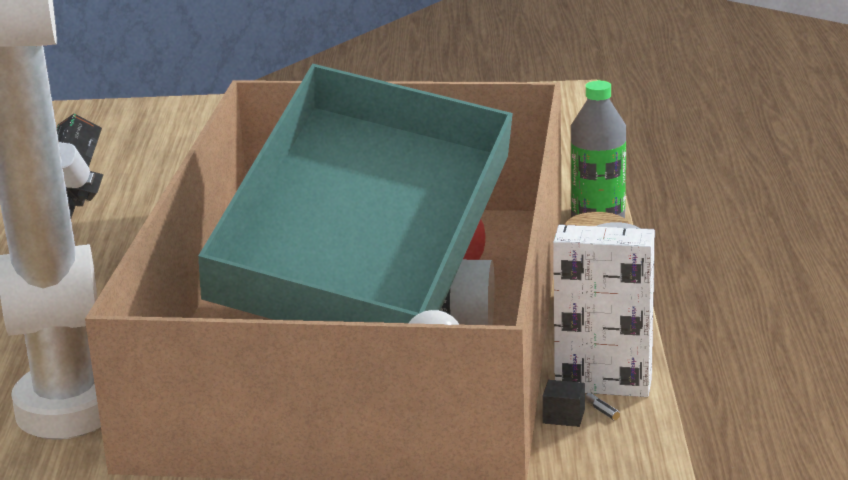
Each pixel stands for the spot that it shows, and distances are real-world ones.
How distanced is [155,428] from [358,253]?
0.300 meters

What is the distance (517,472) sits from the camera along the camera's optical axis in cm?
158.6

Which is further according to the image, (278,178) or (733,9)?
(733,9)

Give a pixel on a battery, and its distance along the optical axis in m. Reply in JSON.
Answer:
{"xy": [602, 406], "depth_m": 1.700}

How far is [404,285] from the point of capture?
1759mm

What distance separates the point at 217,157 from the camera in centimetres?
201.2

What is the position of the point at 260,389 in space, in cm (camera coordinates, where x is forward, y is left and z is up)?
(158.1, 15.0, -13.7)

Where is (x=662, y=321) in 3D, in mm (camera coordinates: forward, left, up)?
(3586, -497, -170)

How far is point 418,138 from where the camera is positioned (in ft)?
6.295

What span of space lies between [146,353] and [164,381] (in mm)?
32

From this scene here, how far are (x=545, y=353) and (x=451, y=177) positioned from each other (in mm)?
220

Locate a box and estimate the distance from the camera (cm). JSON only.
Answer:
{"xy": [604, 308], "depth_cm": 169.3}

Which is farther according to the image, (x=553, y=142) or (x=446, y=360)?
(x=553, y=142)

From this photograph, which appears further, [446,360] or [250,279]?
[250,279]

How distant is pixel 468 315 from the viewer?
1822mm

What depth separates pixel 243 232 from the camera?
1.802 m

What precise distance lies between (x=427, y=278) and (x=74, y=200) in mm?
461

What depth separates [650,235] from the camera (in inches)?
65.92

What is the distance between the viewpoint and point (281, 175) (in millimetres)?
1866
